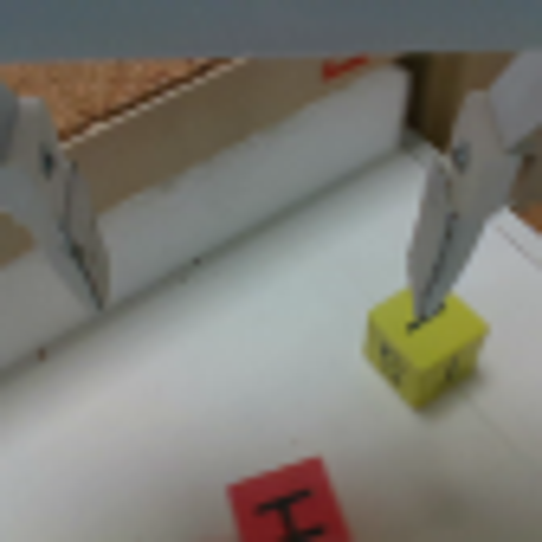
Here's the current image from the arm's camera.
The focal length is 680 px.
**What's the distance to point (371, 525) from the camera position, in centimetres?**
26cm

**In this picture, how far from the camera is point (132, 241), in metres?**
0.30m

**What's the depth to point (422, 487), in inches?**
11in

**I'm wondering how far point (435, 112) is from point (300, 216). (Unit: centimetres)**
11cm

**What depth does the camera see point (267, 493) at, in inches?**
9in

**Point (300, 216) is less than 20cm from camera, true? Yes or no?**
no

